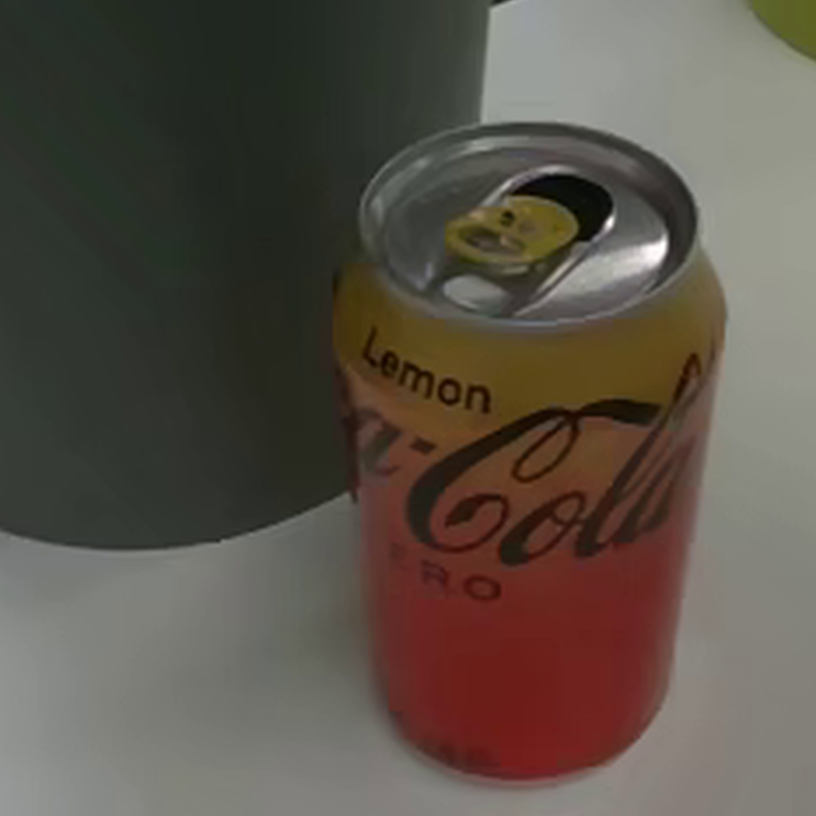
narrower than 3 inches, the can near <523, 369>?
yes
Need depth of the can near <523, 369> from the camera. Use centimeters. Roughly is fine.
It's roughly 20 centimeters from the lens.
